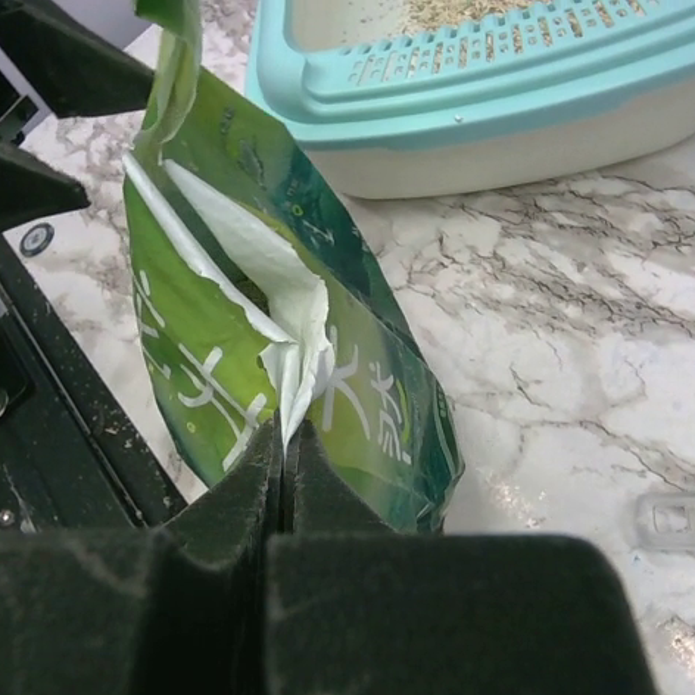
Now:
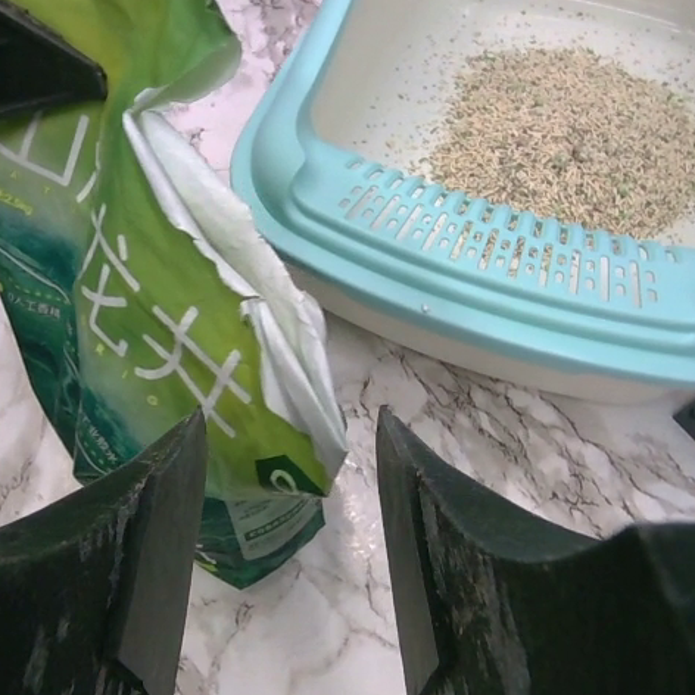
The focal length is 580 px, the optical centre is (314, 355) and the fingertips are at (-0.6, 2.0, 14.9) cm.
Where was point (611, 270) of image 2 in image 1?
[606, 5]
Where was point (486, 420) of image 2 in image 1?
[562, 216]
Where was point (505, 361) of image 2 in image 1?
[552, 142]
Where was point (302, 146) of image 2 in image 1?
[298, 53]
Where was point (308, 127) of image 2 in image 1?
[296, 45]
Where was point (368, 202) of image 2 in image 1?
[372, 66]
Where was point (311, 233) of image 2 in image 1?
[333, 115]
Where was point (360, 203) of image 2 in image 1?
[365, 71]
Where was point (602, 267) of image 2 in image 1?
[597, 8]
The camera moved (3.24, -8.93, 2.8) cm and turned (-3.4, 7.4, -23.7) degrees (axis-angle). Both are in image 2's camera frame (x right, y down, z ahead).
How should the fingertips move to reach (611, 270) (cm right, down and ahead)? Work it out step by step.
Same point in image 1: (606, 5)
Lens distortion: small
With the camera's turn undone = (606, 5) rotated by (3.4, -7.4, 23.7) degrees = (642, 112)
Disparity in y = 112 - 270 = -158 px
Pixels from centre = 112 - 355 = -243 px
Depth = (focal length · move down - pixels from centre · move ahead) / disparity = (580 · (-8.93) - (-243) · 2.8) / (-158) = (-5179.4 - (-680.4)) / (-158) = -4499 / (-158) = 28.5 cm
Right of the camera ≈ 14.8 cm
Down from the camera ≈ -4.2 cm
Offset = (right, down, depth) - fingertips = (14.8, -4.2, 28.5) - (-0.6, 2.0, 14.9) = (15.4, -6.2, 13.6) cm
Between the fingers? no
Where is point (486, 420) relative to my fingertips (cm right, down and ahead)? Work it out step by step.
Same point in image 1: (562, 216)
Lens distortion: small
With the camera's turn undone = (562, 216) rotated by (3.4, -7.4, 23.7) degrees = (521, 281)
Disparity in y = 281 - 420 = -139 px
Pixels from centre = 281 - 355 = -74 px
Depth = (focal length · move down - pixels from centre · move ahead) / disparity = (580 · (-8.93) - (-74) · 2.8) / (-139) = (-5179.4 - (-207.2)) / (-139) = -4972.2 / (-139) = 35.8 cm
Right of the camera = (x - centre x) · depth / focal length = (486 - 314) · 35.8 / 580 = 10.6 cm
Down from the camera = (y - centre y) · depth / focal length = (420 - 355) · 35.8 / 580 = 4.0 cm
Offset = (right, down, depth) - fingertips = (10.6, 4.0, 35.8) - (-0.6, 2.0, 14.9) = (11.2, 2.0, 20.9) cm
Between the fingers? no
